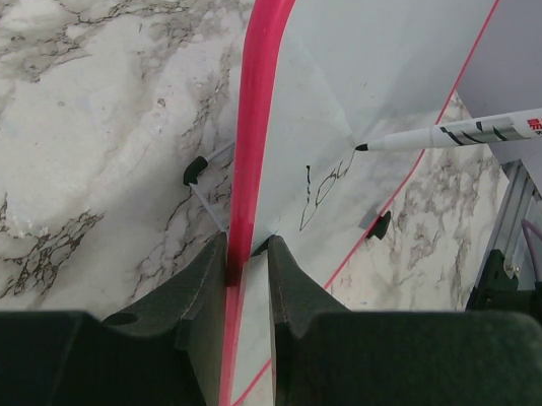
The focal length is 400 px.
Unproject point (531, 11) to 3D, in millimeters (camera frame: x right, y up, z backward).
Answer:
(367, 269, -552)

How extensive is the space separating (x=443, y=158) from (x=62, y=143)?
48.8 centimetres

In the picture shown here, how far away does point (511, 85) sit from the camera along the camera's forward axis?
627mm

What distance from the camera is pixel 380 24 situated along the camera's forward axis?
0.414 ft

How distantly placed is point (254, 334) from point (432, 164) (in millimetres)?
440

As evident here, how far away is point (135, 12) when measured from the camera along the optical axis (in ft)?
1.04

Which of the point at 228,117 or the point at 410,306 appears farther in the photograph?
the point at 410,306

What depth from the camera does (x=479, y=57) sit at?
2.049 ft

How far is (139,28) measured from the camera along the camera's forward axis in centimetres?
31.5

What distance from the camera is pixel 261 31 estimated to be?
0.08m

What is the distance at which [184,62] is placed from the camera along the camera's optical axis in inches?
13.16

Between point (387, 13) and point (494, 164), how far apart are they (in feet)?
2.09

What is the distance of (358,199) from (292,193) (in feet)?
0.40

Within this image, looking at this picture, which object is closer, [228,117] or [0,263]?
[0,263]

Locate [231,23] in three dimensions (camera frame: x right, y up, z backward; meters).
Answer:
(-0.037, 0.172, -0.376)

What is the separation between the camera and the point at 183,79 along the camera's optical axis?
1.083 ft

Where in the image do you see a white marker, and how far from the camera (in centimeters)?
[456, 133], 15.5 centimeters

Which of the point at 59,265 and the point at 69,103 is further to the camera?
the point at 69,103
